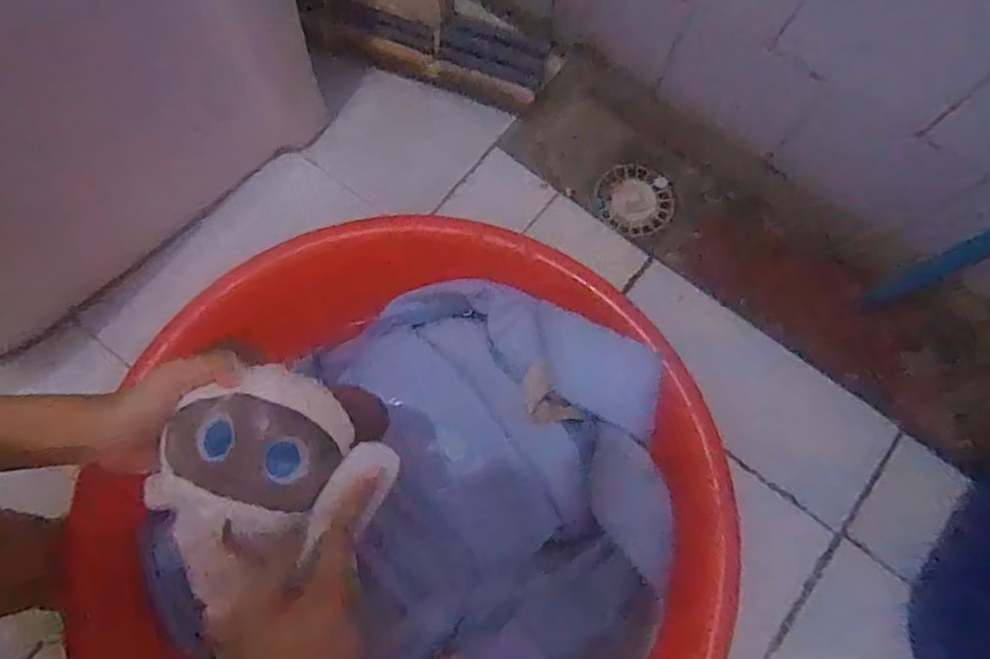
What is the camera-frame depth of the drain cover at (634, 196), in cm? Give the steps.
Edge pixels: (594, 200), (675, 200)
Real size parallel to the image plane ≈ 9.9 cm
Size in the image = 675 - 594 = 81 px
Focal length ≈ 590 px
Distance = focal length · real size / size in the image = 590 · 9.9 / 81 = 72.1 cm
